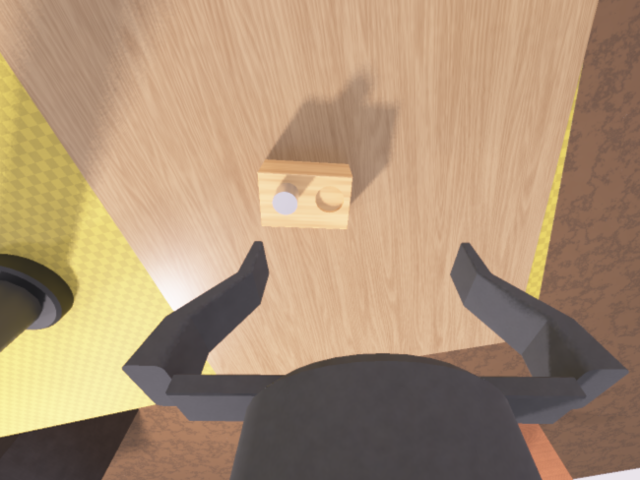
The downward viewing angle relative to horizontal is 59°.
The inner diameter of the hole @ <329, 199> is 0.023 metres.
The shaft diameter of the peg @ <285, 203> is 0.019 metres.
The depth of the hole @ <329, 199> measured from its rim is 0.004 metres.
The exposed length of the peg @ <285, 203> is 0.020 metres.
